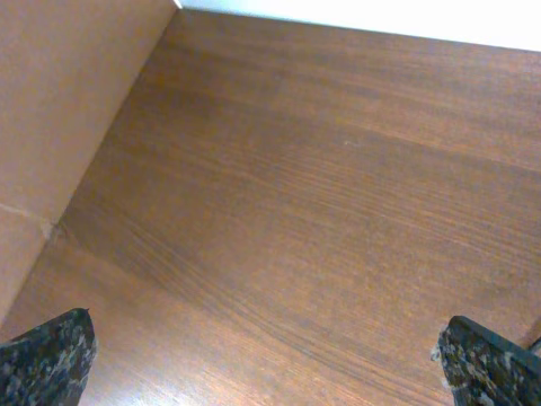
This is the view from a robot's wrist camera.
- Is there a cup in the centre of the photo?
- No, there is not.
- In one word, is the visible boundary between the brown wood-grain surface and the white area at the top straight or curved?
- Straight
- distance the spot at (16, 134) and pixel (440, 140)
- 530 millimeters
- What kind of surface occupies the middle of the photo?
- A brown wood-grain surface
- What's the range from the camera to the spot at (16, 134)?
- 476 millimeters
